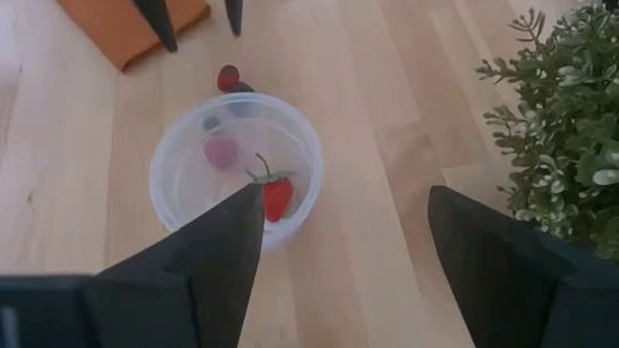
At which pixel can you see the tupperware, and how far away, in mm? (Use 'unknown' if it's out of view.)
(234, 170), 304mm

